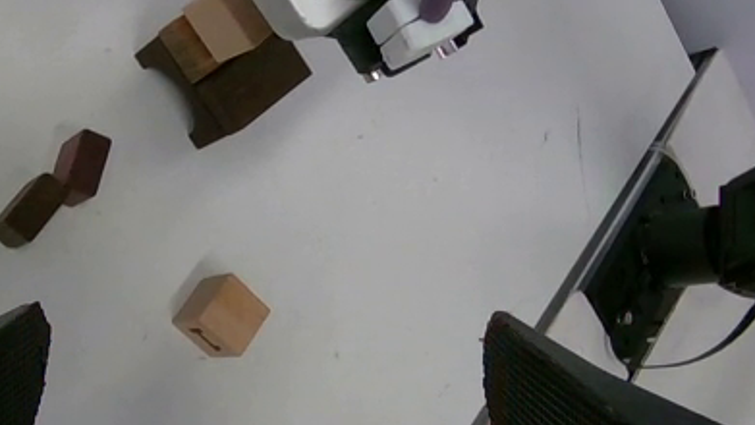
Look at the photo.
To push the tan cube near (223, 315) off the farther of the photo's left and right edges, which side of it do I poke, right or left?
left
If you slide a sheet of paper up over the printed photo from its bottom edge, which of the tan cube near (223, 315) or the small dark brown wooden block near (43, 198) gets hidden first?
the tan cube
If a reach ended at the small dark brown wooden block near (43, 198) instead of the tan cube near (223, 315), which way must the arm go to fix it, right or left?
right
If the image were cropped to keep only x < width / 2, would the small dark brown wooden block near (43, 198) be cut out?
no
